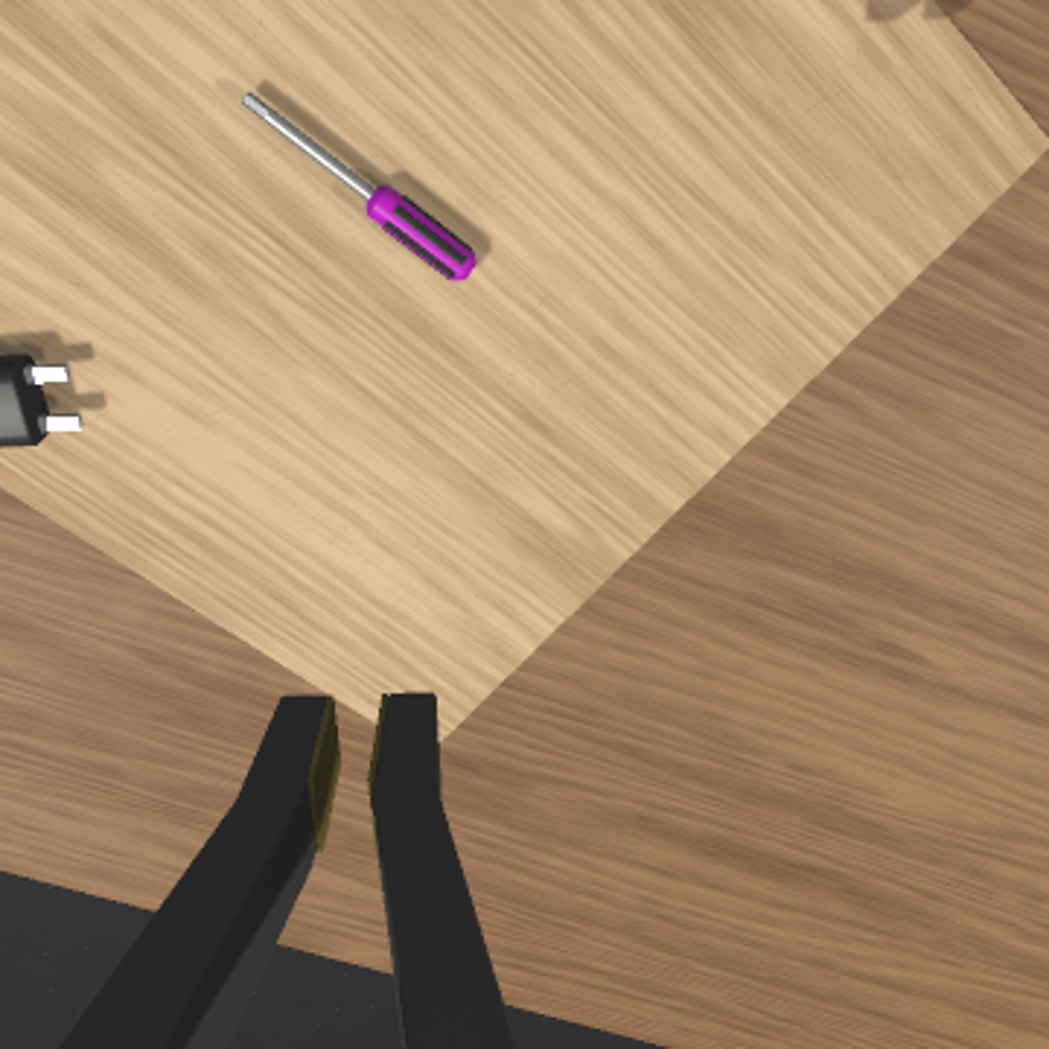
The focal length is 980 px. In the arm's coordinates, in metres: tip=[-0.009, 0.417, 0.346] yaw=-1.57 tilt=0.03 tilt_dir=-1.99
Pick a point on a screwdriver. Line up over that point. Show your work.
Screwdriver: pixel (383, 205)
Where the gripper would land: (414, 333)
Offset right in the image: about -0.008 m
Offset up in the image: about 0.055 m
Image right, in the arm's axes = (cos(yaw), sin(yaw)) = (cos(-1.57), sin(-1.57)) = (0.001, -1.000)
Image up, in the arm's axes = (-sin(yaw), cos(yaw)) = (1.000, 0.001)
Move = offset right * image right + offset up * image up = -0.008 * (0.001, -1.000) + 0.055 * (1.000, 0.001) = (0.055, 0.008) m
Goal = tip + move = (-0.009, 0.417) + (0.055, 0.008) = (0.046, 0.425) m
Distance to move = sqrt(0.055^2 + 0.008^2) = 0.056 m
Lined up to begin with (within 0.02 m)? 0.056 >= 0.02, so no
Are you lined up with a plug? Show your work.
Plug: pixel (4, 400)
Where the gripper would land: (414, 333)
Offset right in the image: about -0.169 m
Offset up in the image: about -0.015 m
Image right, in the arm's axes = (cos(yaw), sin(yaw)) = (cos(-1.57), sin(-1.57)) = (0.001, -1.000)
Image up, in the arm's axes = (-sin(yaw), cos(yaw)) = (1.000, 0.001)
Move = offset right * image right + offset up * image up = -0.169 * (0.001, -1.000) + (-0.015) * (1.000, 0.001) = (-0.015, 0.169) m
Goal = tip + move = (-0.009, 0.417) + (-0.015, 0.169) = (-0.024, 0.586) m
Distance to move = sqrt((-0.015)^2 + 0.169^2) = 0.170 m
Lined up (within 0.02 m)? 0.170 >= 0.02, so no
